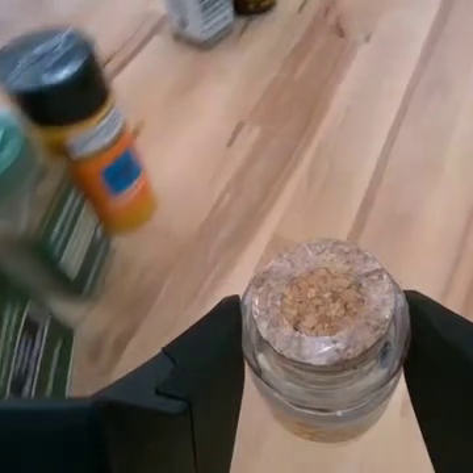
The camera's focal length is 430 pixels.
[INFO] longest extent of the orange jar at pixel <46, 67>: 117 millimeters
